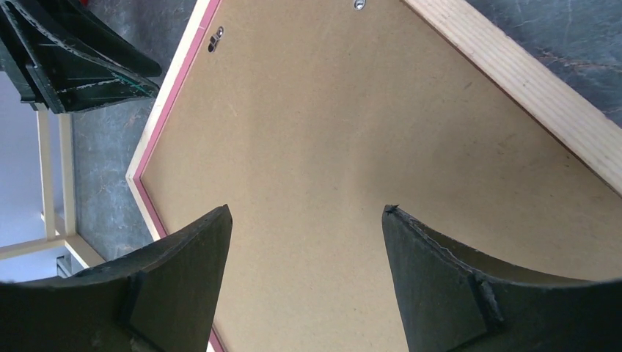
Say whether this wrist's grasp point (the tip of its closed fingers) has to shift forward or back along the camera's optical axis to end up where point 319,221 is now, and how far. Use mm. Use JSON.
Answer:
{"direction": "forward", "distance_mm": 72}

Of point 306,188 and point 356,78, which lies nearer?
point 356,78

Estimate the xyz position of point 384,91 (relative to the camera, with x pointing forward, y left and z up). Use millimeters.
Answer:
(183, -44, 50)

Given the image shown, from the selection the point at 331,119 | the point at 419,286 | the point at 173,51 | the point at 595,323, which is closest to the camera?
the point at 595,323

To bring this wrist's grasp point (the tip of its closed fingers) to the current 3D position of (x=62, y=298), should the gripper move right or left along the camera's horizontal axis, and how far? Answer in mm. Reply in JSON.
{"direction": "left", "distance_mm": 36}

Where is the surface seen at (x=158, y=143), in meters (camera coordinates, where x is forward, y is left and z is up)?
(0.343, 0.165, 0.037)

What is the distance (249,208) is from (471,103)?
17.9 cm

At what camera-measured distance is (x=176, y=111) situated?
12.36 inches

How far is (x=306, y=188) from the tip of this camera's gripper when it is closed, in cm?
7.6

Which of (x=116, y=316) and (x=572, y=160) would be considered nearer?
(x=116, y=316)

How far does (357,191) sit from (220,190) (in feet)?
0.453

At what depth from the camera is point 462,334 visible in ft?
0.239

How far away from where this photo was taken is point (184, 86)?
0.302 meters

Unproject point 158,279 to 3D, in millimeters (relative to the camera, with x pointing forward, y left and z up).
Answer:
(79, 38, -25)

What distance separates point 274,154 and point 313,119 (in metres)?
0.043

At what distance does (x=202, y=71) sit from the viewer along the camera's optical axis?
28.2 cm

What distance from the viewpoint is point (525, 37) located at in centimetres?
14.2

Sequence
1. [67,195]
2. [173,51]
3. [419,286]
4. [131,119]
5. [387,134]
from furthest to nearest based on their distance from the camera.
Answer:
[67,195], [131,119], [173,51], [387,134], [419,286]

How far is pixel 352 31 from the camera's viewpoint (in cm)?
19.2

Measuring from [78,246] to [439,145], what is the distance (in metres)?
0.600

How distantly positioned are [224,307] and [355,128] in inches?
8.54

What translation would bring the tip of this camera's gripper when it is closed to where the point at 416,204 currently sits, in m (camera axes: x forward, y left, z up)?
(0.029, -0.062, 0.001)

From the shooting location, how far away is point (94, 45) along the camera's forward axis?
11.12 inches

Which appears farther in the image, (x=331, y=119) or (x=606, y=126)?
(x=331, y=119)

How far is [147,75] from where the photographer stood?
0.323m

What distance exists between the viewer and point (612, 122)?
0.125 m

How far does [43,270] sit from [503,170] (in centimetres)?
84.7
